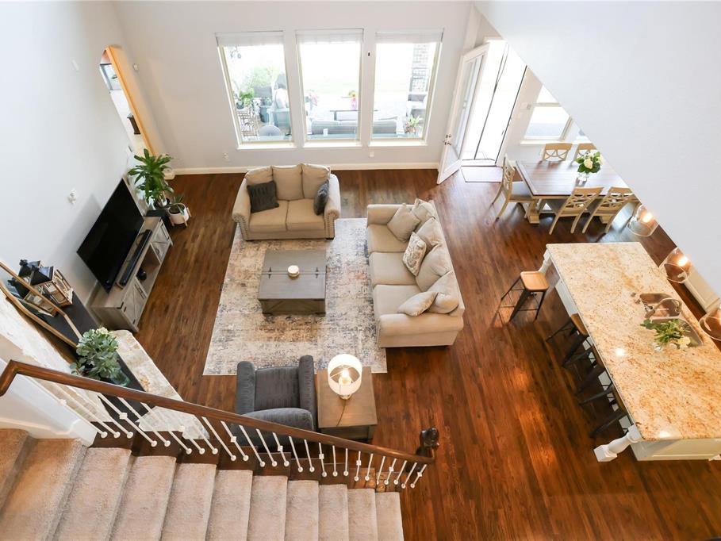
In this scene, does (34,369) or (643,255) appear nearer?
(34,369)

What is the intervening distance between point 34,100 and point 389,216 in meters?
4.22

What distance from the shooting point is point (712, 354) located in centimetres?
370

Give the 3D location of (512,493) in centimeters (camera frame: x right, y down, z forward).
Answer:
(139, 206, 357)

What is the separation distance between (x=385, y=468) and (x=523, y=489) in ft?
4.27

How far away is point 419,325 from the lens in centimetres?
415

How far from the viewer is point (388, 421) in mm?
3968

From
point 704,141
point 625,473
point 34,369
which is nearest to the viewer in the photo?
point 34,369

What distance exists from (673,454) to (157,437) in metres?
4.54

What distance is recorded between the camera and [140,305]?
472cm

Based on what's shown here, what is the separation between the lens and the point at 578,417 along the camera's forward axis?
409 cm

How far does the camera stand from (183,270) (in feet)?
17.6

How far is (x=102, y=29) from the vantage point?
16.0 ft

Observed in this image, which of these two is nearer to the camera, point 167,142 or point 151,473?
point 151,473

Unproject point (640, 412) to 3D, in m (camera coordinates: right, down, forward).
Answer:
(2.37, 1.21, 3.35)

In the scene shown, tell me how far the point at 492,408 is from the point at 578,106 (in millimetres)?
2973

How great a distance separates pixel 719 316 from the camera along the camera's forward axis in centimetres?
377

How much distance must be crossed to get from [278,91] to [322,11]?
1.38m

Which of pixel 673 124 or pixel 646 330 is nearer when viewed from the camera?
pixel 673 124

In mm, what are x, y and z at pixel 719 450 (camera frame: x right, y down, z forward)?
(3353, 1690, 3726)

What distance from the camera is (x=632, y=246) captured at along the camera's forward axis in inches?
185

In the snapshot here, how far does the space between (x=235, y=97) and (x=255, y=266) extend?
3.00 metres

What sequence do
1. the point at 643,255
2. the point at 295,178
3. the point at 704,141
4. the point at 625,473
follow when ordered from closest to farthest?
the point at 704,141
the point at 625,473
the point at 643,255
the point at 295,178
